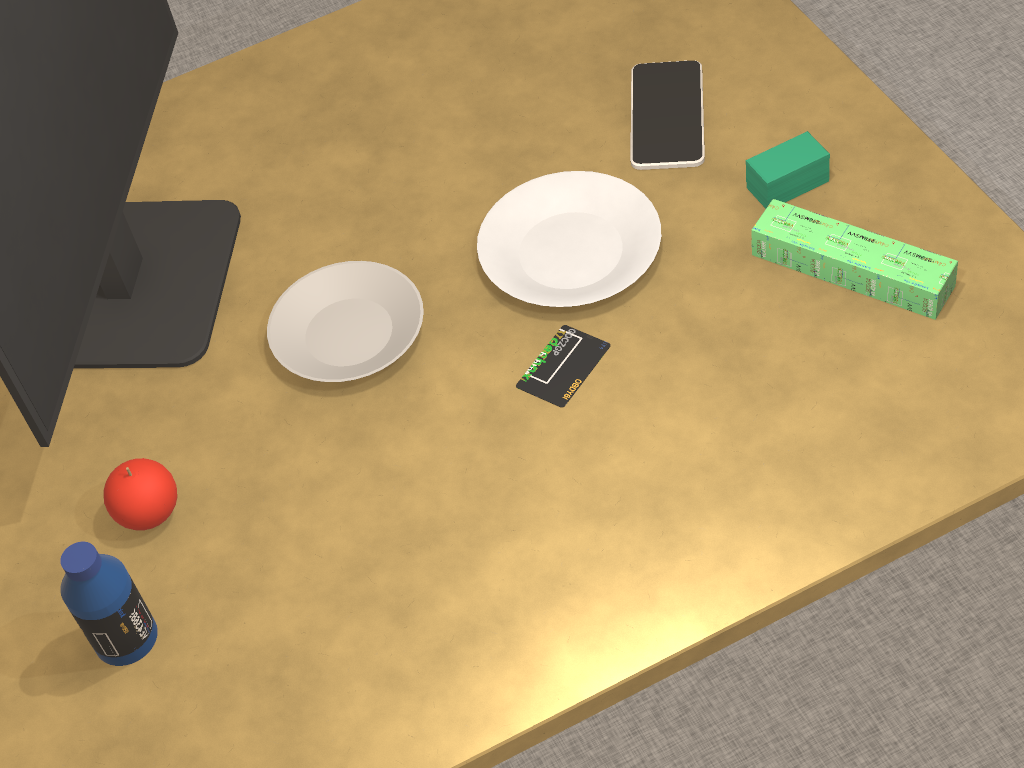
how wide is the plate at column 569, row 238, more than 0.3 meters?
Answer:
Nope
how wide the block at column 788, row 170 is (m)? Number only.
Answer:
0.05
What is the true 3D distance from the plate at column 569, row 238 to the block at column 788, row 170 (m)? Number only.
Answer:
0.22
What is the length of the block at column 788, row 170 at its widest or tallest, whichever is longer (m)? Number only.
Answer:
0.08
